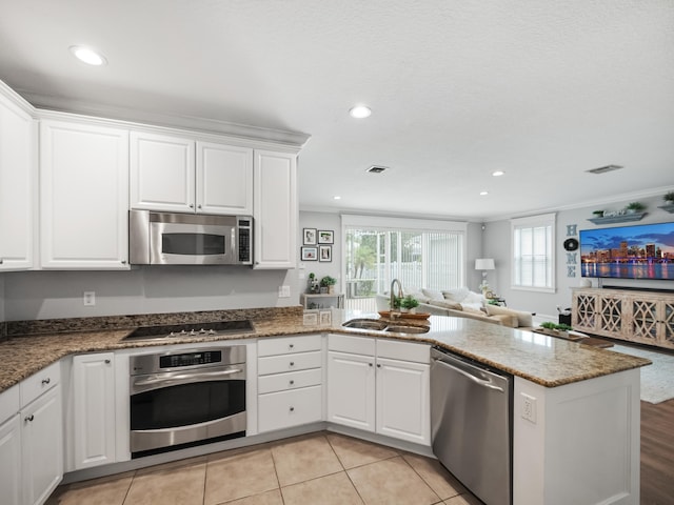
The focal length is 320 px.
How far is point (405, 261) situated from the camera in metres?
7.76

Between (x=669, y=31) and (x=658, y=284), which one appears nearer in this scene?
(x=669, y=31)

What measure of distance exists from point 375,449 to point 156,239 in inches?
88.8

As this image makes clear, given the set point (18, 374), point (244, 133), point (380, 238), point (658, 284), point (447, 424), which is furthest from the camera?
point (380, 238)

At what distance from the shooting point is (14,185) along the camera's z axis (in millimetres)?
1955

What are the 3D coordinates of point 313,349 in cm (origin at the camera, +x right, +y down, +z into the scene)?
(-19, 77, 253)

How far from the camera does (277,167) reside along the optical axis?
2.78 meters

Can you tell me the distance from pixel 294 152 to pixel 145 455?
8.33 ft

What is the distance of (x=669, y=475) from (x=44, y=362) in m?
3.83

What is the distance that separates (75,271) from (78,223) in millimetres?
455

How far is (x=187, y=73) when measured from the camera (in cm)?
196

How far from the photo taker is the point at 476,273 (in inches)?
330

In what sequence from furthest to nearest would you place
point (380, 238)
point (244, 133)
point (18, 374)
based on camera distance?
1. point (380, 238)
2. point (244, 133)
3. point (18, 374)

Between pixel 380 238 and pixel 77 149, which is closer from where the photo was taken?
pixel 77 149

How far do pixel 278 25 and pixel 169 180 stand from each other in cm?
145

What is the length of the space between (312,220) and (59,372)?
17.3ft

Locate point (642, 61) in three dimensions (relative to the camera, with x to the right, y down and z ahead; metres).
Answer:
(1.74, -1.09, 1.82)

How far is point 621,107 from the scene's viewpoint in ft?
7.77

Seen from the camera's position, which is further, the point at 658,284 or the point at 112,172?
the point at 658,284

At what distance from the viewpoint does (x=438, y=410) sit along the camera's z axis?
2.09 meters

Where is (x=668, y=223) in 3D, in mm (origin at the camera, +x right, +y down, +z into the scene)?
(5115, -447, 4941)

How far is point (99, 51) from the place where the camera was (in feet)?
5.77

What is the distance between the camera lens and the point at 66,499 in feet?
6.21
